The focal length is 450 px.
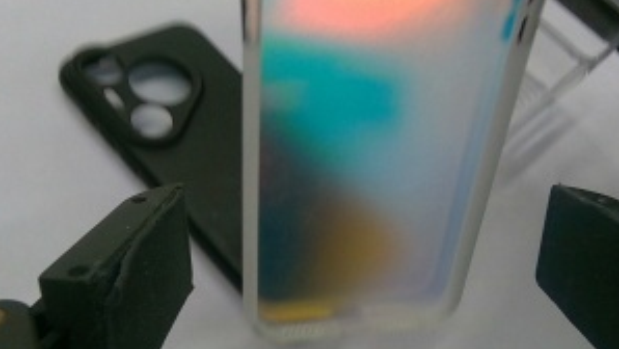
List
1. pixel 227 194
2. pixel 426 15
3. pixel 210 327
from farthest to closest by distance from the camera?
pixel 227 194, pixel 210 327, pixel 426 15

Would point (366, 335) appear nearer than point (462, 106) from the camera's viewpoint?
No

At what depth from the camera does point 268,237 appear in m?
0.129

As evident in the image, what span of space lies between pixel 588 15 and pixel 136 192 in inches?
11.97

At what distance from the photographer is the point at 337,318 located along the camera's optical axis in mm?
148

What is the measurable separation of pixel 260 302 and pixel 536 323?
0.158 meters

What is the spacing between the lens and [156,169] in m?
0.191

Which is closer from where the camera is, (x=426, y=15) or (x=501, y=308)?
(x=426, y=15)

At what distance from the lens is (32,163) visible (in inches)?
7.32

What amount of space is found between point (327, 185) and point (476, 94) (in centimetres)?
4.7

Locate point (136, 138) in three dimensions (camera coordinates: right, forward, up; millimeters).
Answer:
(-74, 194, 15)

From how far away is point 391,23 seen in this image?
0.111m

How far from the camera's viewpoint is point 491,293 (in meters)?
0.221

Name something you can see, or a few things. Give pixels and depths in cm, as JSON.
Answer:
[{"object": "black phone case", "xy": [179, 131], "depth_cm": 20.3}]

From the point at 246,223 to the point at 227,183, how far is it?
0.074 m

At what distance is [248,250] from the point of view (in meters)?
0.131

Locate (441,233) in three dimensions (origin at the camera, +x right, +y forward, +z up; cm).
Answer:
(4.2, 14.1, -1.9)

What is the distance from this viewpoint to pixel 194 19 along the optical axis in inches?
10.42
